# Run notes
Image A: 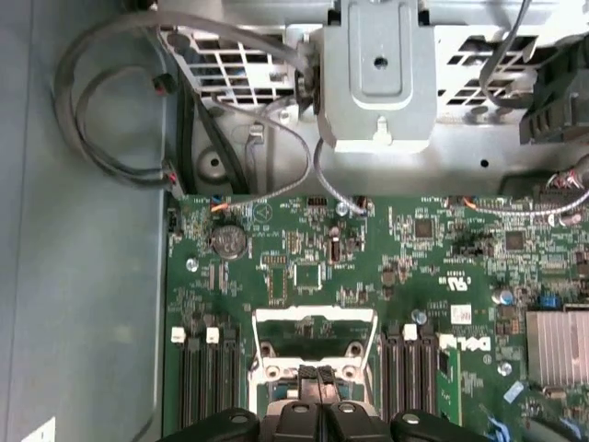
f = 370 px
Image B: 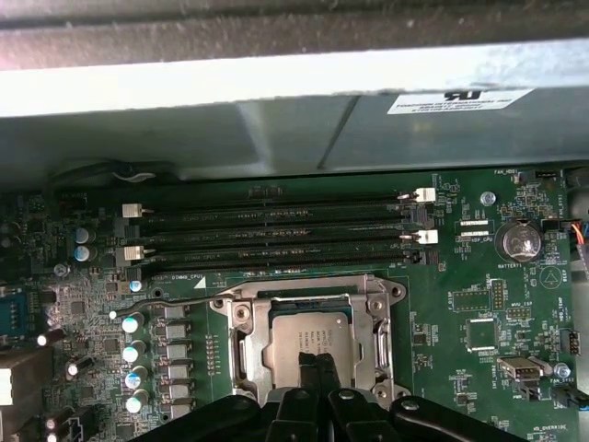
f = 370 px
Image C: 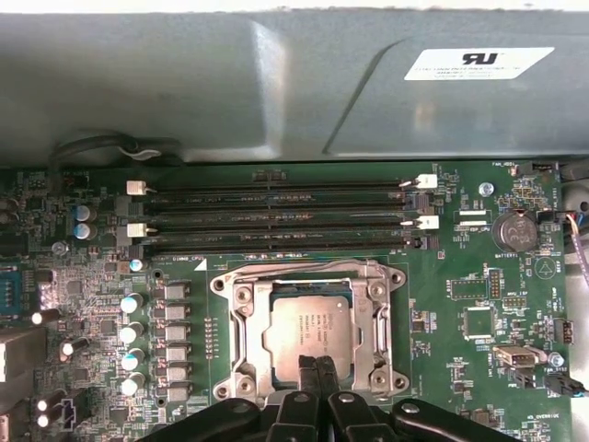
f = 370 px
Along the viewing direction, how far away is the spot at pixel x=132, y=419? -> roughly 187 mm
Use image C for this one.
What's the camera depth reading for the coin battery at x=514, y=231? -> roughly 193 mm
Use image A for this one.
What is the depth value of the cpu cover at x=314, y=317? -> roughly 226 mm
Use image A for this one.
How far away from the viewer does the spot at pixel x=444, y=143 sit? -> roughly 249 mm
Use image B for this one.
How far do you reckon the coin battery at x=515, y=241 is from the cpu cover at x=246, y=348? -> roughly 150 mm
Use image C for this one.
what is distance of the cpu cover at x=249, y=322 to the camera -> roughly 185 mm
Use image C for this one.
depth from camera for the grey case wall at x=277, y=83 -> roughly 102 mm
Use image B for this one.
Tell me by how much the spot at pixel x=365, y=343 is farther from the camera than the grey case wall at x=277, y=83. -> roughly 140 mm
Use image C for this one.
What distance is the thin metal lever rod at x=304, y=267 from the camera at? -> roughly 190 mm
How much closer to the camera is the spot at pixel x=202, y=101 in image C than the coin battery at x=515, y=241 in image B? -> 67 mm
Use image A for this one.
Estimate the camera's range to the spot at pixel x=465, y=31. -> roughly 162 mm
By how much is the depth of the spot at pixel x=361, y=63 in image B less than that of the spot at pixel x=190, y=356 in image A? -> 178 mm
